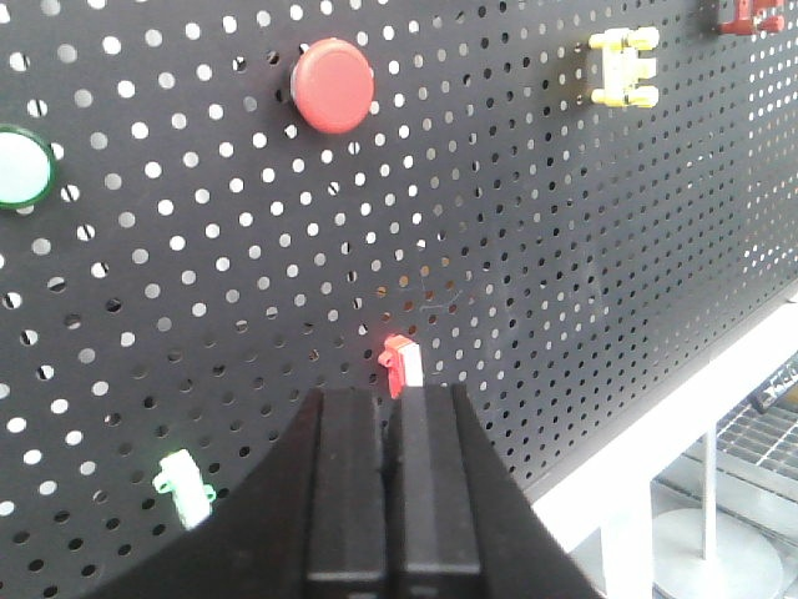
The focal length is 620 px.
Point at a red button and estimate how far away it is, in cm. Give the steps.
Location: (331, 77)
Edge pixels: (302, 55), (364, 118)
Size in the image = √((364 − 302)² + (118 − 55)²) = 88 px
True size ≈ 3.7 cm
Distance = focal length × true size / size in the image = 620 × 3.7 / 88 = 26.1 cm
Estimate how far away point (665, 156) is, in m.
0.465
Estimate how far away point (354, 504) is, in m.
0.080
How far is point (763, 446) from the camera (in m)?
1.328
